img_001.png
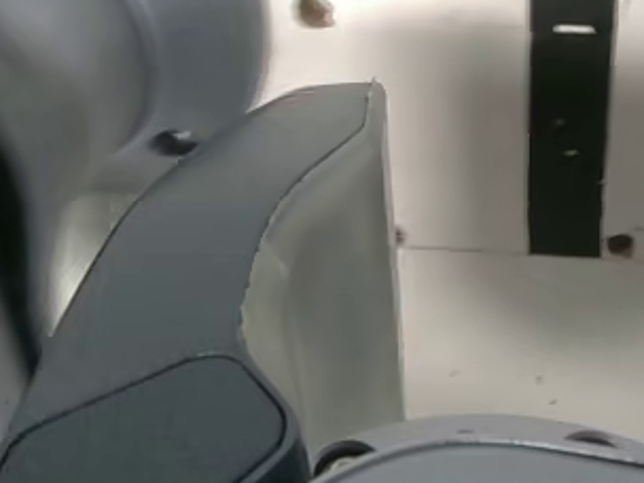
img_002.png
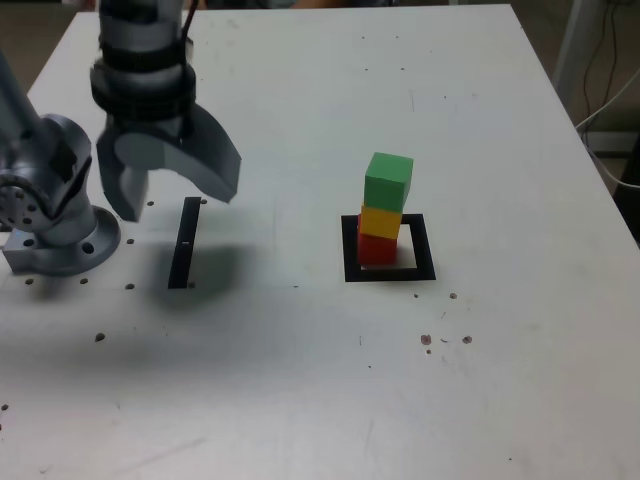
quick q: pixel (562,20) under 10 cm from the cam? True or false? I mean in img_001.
False.

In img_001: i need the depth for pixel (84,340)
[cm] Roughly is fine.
8 cm.

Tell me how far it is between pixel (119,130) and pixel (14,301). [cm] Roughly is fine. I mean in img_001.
5 cm.

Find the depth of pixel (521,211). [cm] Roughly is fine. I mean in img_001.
22 cm.

